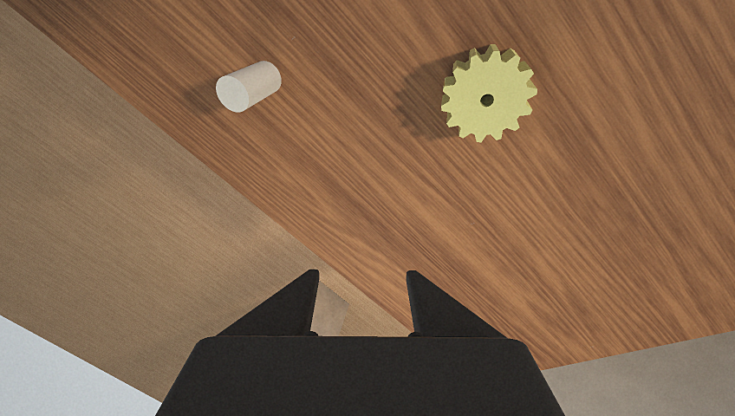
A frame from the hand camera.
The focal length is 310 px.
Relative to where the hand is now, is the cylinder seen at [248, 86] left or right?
Left.
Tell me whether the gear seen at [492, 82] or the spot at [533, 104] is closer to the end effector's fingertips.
The gear seen at [492, 82].
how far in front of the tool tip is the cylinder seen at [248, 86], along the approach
0.085 m.
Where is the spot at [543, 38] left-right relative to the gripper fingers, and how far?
Right 0.104 m.
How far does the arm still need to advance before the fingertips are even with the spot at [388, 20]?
0.101 m.
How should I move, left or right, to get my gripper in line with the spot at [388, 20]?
Right.
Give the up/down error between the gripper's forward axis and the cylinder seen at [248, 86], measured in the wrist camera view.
Up 0.078 m.
